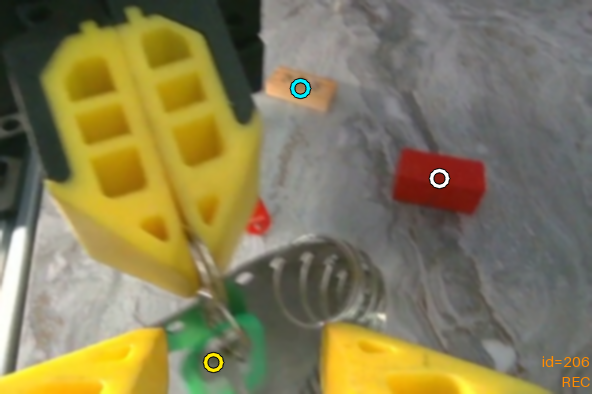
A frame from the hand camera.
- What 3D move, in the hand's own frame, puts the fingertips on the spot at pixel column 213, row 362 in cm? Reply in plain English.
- 0.7 cm left, 1.6 cm down and 1.2 cm forward from the fingertips.
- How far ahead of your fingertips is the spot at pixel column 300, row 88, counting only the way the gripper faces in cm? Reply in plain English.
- Something like 36.5 cm.
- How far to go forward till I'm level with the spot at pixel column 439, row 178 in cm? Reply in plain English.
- Approx. 24.2 cm.
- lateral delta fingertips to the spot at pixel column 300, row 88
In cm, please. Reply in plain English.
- It's 5.6 cm right.
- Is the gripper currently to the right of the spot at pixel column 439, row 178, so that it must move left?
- no
